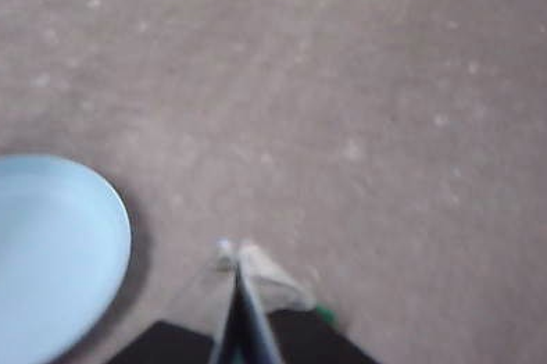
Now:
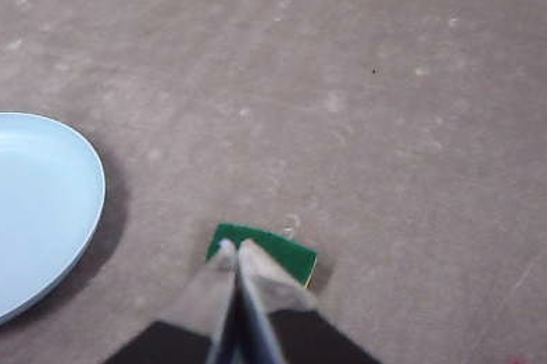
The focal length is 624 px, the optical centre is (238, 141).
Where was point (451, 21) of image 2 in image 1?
[472, 67]
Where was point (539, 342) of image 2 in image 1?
out of view
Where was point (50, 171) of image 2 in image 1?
[77, 216]
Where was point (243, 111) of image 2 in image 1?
[264, 157]
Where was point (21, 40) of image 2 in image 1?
[49, 76]
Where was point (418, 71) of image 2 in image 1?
[438, 120]
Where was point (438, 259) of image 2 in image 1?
[453, 320]
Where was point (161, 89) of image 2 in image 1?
[184, 131]
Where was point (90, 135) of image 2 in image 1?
[115, 179]
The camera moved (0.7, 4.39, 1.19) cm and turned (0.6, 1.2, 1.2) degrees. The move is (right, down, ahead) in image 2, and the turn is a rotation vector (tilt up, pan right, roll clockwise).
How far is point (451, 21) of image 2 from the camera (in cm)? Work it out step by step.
In image 1: (472, 67)
Lens distortion: small
Without the rotation = (472, 67) rotated by (-0.6, -1.2, -1.2) degrees = (455, 69)
Disparity in y = 69 - 21 = 48 px
Pixels from centre = 69 - 141 = -72 px
Depth = (focal length * move down - pixels from centre * move ahead) / disparity = (624 * 4.39 - (-72) * 1.19) / 48 = (2739.36 - (-85.68)) / 48 = 2825.04 / 48 = 58.9 cm
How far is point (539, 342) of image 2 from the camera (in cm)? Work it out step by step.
In image 1: out of view, so can't triangulate
Depth ≈ 36.4 cm
